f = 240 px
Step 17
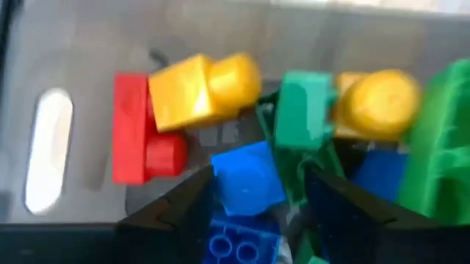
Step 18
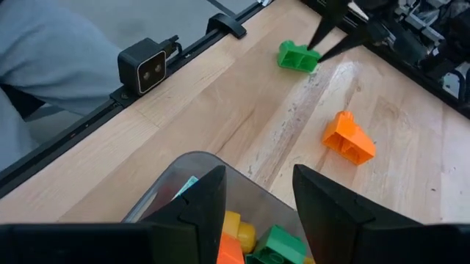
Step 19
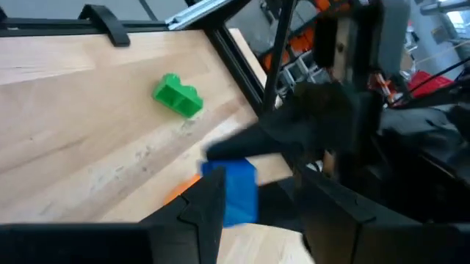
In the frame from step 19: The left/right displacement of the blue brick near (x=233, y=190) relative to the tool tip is 1.2 centimetres left.
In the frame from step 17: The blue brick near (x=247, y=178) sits 0.8 centimetres from the gripper's fingertips.
